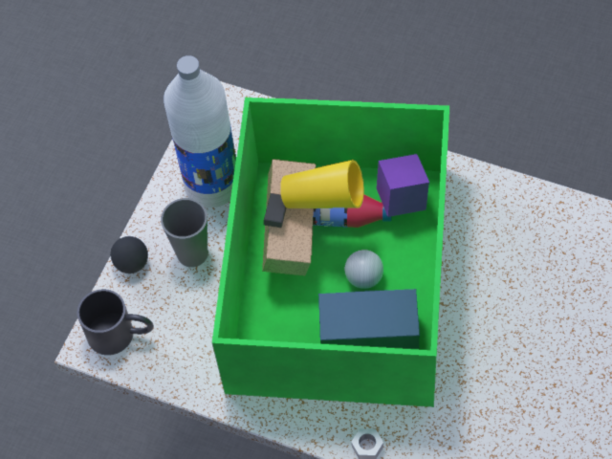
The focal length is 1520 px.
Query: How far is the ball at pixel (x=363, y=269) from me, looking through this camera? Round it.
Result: about 2.2 m
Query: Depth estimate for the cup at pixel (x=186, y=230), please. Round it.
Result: about 2.3 m
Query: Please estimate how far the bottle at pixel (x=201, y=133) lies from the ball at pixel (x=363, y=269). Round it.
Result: about 0.3 m
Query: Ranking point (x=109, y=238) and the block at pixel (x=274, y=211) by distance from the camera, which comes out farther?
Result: point (x=109, y=238)
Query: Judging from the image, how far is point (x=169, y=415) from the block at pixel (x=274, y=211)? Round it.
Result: about 0.8 m
